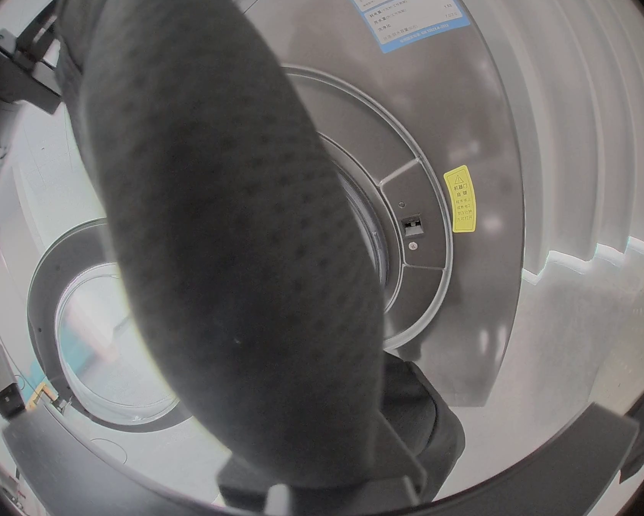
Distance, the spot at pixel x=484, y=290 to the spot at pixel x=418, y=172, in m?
Just about 0.133 m.
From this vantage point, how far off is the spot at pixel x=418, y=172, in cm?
13.9 cm, roughly.
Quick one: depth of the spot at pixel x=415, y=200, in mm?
I'd say 155 mm.
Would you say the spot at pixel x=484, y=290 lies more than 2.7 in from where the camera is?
Yep.
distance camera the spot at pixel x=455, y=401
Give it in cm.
The depth is 31.2 cm.
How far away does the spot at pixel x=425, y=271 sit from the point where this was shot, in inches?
The spot at pixel x=425, y=271 sits about 7.5 in away.
